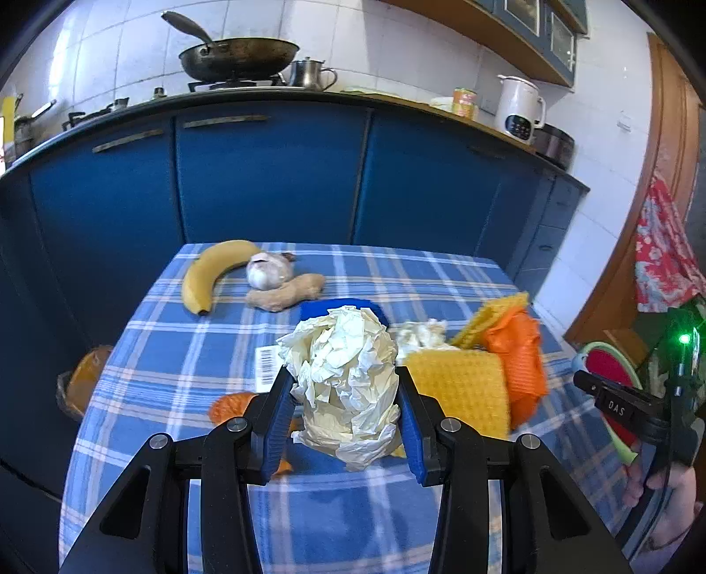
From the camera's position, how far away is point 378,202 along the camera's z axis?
0.602m

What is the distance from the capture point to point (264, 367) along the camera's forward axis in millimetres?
207

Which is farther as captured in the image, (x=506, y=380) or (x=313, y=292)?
(x=313, y=292)

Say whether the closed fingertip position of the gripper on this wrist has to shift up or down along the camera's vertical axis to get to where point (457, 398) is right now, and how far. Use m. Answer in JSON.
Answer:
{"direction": "down", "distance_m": 0.028}

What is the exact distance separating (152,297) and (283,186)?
13.30 inches

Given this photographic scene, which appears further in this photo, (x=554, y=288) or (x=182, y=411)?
(x=554, y=288)

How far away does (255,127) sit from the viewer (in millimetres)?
404

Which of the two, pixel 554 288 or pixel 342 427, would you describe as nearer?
pixel 342 427

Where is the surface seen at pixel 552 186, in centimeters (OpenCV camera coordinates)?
(82.7, -46.3, 79.2)

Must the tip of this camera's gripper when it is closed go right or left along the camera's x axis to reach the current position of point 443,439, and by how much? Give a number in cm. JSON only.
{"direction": "right", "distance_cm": 2.9}

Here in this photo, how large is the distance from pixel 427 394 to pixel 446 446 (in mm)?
101

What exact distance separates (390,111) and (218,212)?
1.351ft

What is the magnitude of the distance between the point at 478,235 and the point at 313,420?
2.873 ft

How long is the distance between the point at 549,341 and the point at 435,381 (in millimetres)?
259

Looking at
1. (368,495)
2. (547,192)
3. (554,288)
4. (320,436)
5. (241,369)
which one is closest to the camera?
(320,436)

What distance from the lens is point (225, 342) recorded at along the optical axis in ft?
0.802

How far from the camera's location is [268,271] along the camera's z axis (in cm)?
29.8

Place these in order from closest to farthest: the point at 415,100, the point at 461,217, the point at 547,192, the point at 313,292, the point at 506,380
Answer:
the point at 506,380, the point at 313,292, the point at 461,217, the point at 547,192, the point at 415,100

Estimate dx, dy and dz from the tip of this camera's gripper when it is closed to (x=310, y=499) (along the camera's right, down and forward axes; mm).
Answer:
(-24, 98, 16)

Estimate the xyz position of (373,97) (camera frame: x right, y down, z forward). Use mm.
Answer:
(55, -414, 437)

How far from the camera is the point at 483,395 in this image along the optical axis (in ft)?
0.507

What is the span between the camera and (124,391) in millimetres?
175

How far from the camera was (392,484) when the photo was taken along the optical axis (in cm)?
16.0

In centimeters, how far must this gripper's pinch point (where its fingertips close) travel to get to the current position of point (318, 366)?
3.6

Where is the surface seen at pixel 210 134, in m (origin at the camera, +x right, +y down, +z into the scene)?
(-0.246, -0.301, 0.377)

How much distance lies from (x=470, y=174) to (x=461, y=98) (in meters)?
0.274

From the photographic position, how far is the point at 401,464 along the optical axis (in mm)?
173
